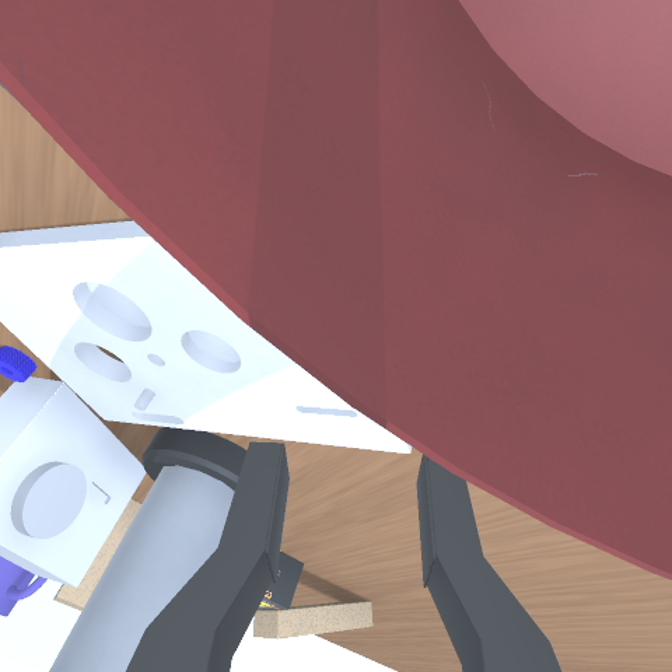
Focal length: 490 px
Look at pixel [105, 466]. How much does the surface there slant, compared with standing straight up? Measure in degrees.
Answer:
0 deg
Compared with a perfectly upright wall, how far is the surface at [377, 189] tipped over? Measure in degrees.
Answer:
2 deg
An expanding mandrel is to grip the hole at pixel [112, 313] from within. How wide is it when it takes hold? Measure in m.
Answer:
0.037 metres
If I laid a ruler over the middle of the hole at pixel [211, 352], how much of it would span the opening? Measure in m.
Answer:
0.029 metres
